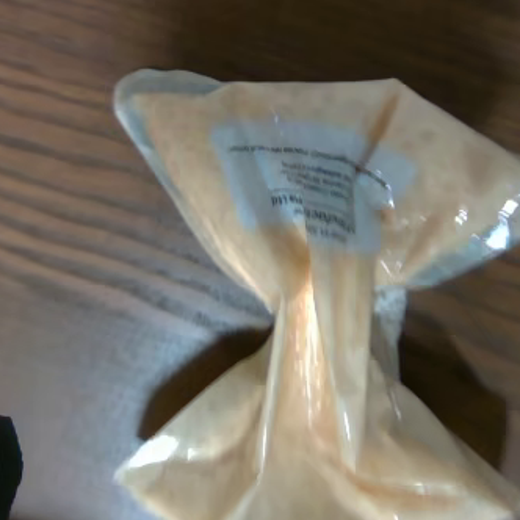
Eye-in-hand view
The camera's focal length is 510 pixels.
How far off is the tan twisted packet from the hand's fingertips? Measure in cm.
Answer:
Around 7.4 cm, I'd say.
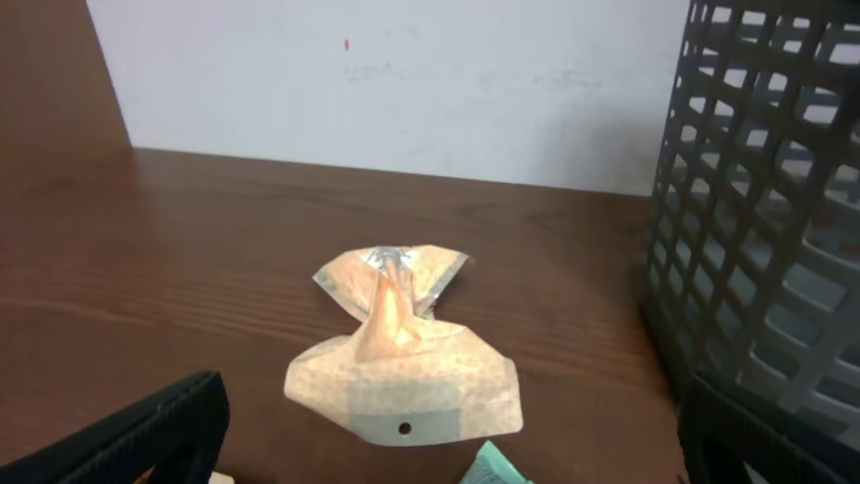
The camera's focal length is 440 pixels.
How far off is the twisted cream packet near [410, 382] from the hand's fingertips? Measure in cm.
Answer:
Around 17.4 cm, I'd say.
